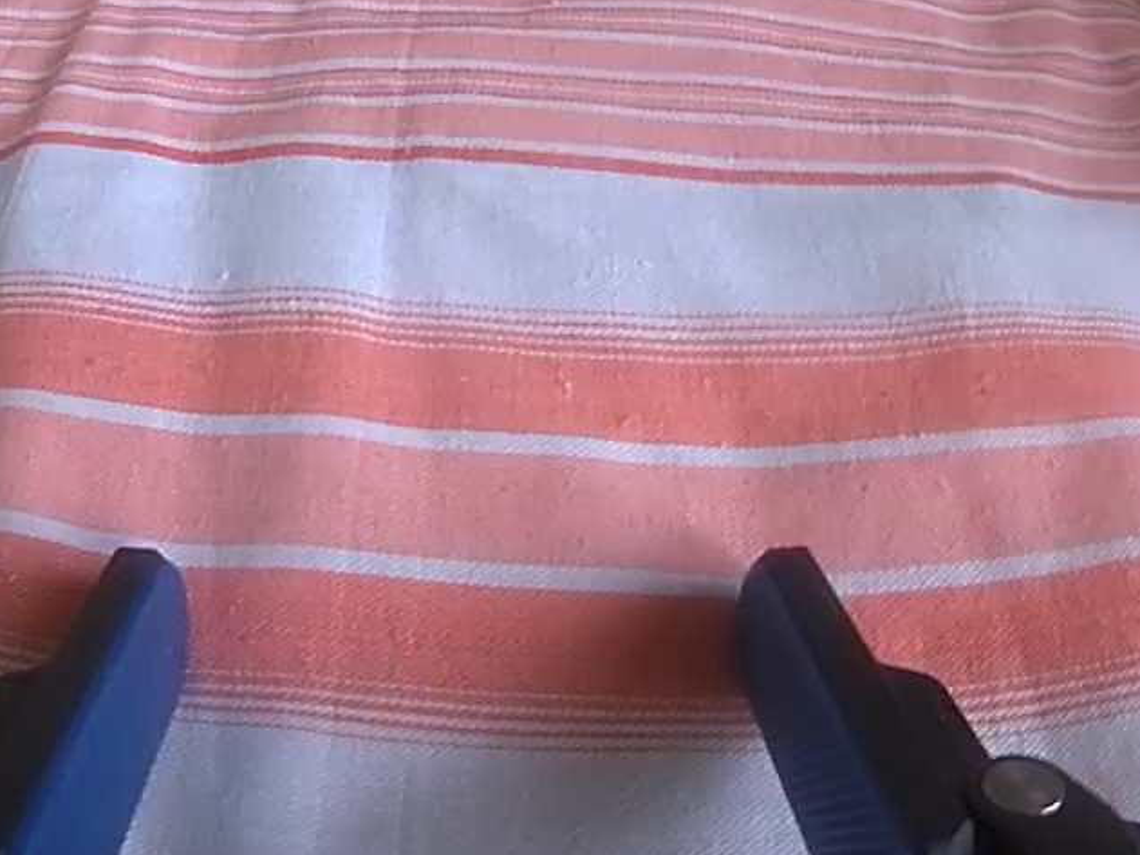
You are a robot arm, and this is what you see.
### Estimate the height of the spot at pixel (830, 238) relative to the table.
Approx. 0.0 centimeters.

